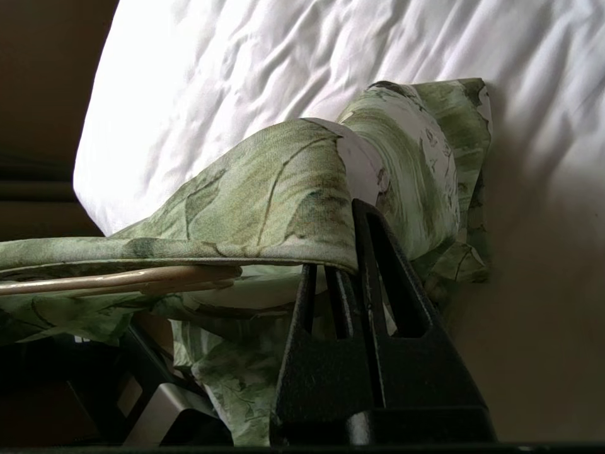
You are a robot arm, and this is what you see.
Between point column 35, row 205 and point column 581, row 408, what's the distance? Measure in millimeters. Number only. 1517
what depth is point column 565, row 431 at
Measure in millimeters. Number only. 293
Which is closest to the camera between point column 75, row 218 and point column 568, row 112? point column 568, row 112
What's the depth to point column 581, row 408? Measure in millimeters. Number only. 286
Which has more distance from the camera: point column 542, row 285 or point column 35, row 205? point column 35, row 205
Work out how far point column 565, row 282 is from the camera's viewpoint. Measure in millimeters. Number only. 296
